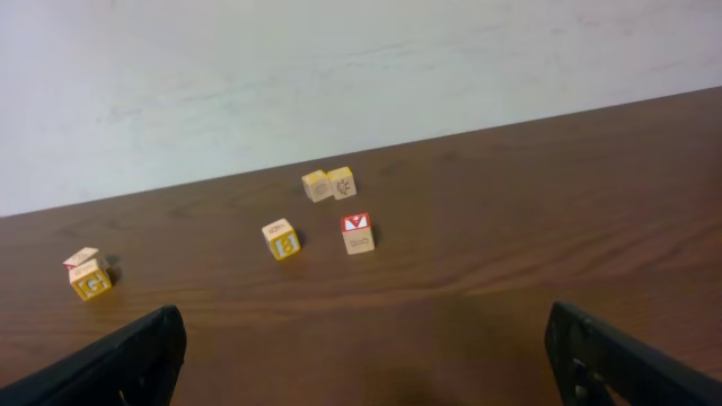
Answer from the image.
Question: Side of the blue-and-yellow printed cube at (279, 232) with respect to the end effector: left or right?
Options: right | left
Answer: left

Question: How far left or right should I steer the arm to line up with the red-faced cube at (354, 223)?
Answer: Left by 0.5 centimeters.

Question: How far away from the viewer does the red-faced cube at (354, 223) sit?
Options: 38.0 centimeters | 8.2 centimeters | 3.8 centimeters | 17.6 centimeters
Answer: 38.0 centimeters

Question: Going 34 centimeters along the direction the fingers point: short of the blue-and-yellow printed cube at (279, 232) still?
Options: Yes | No
Answer: No

